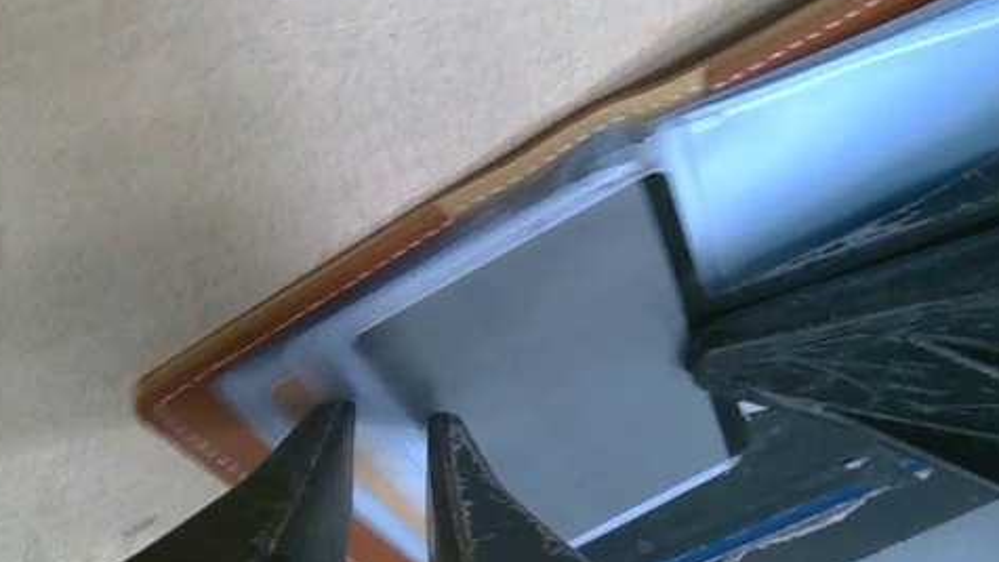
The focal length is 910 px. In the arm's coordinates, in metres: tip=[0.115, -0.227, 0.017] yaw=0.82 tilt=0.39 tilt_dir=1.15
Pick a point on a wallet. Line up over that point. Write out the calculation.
Wallet: pixel (505, 310)
Spot straight below the gripper: (377, 401)
Offset right in the image ≈ 0.022 m
Offset up in the image ≈ 0.015 m
Image right, in the arm's axes = (cos(yaw), sin(yaw)) = (cos(0.82), sin(0.82)) = (0.682, 0.731)
Image up, in the arm's axes = (-sin(yaw), cos(yaw)) = (-0.731, 0.682)
Move = offset right × image right + offset up × image up = 0.022 × (0.682, 0.731) + 0.015 × (-0.731, 0.682) = (0.004, 0.026) m
New position = tip + move = (0.115, -0.227) + (0.004, 0.026) = (0.119, -0.201) m
Length of the move = √(0.004² + 0.026²) = 0.026 m
Lined up before moving (within 0.02 m)? 0.026 ≥ 0.02, so no
